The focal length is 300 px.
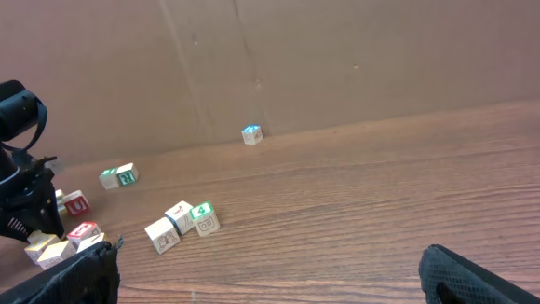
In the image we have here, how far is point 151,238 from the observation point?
384mm

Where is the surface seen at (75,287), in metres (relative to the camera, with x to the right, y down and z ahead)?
(-0.046, 0.032, 0.073)

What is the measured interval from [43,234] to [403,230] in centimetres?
49.5

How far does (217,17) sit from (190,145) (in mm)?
296

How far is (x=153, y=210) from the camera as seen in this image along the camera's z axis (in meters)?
0.50

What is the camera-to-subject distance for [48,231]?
0.45 metres

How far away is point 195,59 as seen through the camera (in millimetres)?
610

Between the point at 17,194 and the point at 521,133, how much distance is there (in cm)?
70.6

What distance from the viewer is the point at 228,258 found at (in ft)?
1.18

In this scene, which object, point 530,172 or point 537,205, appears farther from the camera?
point 530,172

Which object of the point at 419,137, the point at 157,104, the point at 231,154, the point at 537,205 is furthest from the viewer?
the point at 157,104

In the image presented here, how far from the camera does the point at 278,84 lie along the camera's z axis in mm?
599

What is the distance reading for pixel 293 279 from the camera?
310 millimetres

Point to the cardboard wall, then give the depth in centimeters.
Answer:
(355,46), 53.7 centimeters

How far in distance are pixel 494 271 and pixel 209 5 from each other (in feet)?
1.86

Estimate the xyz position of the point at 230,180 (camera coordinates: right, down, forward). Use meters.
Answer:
(-0.068, 0.049, 0.524)

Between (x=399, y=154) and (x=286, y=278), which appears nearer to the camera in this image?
(x=286, y=278)

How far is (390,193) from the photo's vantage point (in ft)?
1.27
